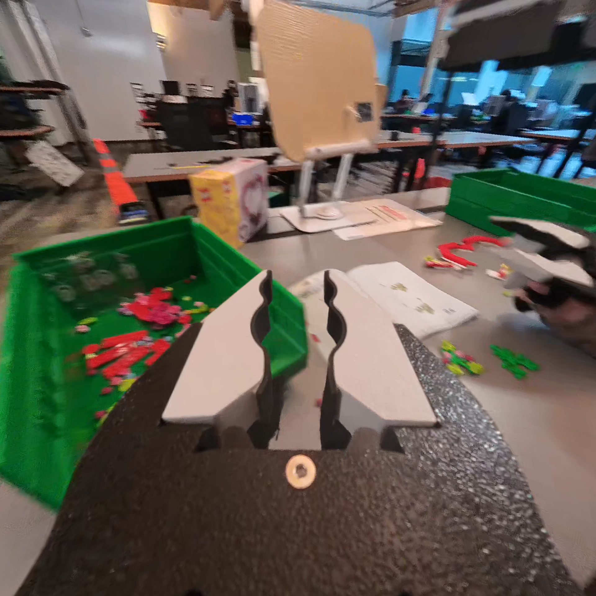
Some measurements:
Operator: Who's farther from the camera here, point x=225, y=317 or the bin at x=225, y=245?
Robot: The bin at x=225, y=245.
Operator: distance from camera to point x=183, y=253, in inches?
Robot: 16 inches.
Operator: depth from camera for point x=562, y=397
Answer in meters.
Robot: 0.28 meters.
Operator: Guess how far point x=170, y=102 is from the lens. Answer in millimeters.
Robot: 2222 millimeters.
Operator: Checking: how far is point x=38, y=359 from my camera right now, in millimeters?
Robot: 209 millimeters.
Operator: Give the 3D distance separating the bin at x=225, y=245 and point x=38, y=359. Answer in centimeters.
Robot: 20 centimeters.
